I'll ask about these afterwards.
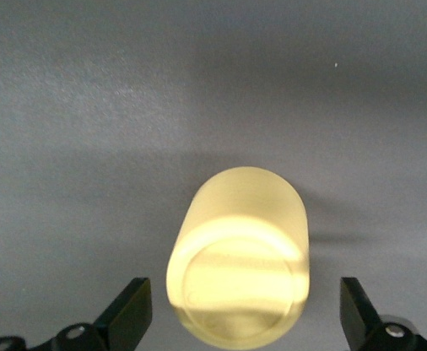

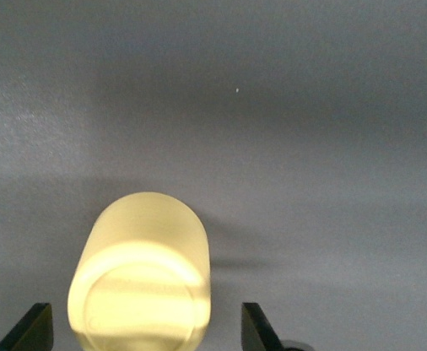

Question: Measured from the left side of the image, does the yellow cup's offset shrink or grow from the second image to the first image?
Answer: grow

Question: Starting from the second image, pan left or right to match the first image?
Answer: left

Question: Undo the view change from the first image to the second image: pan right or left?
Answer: left

